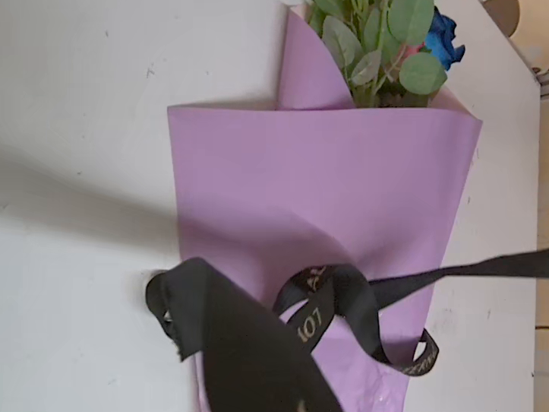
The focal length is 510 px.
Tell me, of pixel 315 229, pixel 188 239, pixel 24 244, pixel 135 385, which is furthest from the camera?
pixel 315 229

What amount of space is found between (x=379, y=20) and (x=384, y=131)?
0.10 m

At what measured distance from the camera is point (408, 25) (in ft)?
1.32

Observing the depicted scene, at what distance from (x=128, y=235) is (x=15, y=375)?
3.31 inches

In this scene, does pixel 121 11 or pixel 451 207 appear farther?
pixel 451 207

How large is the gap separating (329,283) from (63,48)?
0.662 ft

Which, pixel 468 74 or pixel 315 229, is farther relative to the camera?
pixel 468 74

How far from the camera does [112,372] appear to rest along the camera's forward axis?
29.2 cm

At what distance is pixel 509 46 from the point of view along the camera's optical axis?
0.73m

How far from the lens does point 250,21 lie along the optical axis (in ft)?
1.26

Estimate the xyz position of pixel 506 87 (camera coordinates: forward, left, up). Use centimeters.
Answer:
(71.1, -34.5, 16.3)

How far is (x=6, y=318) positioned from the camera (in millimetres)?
263

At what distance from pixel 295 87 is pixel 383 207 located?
10.5cm

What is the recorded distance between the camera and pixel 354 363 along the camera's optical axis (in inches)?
15.98

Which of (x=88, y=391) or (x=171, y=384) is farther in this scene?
(x=171, y=384)

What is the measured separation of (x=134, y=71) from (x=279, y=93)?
0.11m

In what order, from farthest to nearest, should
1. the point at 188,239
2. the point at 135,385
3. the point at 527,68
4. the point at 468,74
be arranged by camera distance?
1. the point at 527,68
2. the point at 468,74
3. the point at 188,239
4. the point at 135,385

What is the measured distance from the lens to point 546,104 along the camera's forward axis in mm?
872

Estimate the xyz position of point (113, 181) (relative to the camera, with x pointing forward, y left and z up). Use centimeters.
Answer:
(30.4, 8.6, 1.2)

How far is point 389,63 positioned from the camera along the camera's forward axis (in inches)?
16.03

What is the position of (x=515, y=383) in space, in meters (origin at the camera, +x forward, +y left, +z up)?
(0.650, -0.336, -0.231)

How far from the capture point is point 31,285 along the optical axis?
0.890 feet

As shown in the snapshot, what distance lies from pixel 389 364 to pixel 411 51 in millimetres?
251
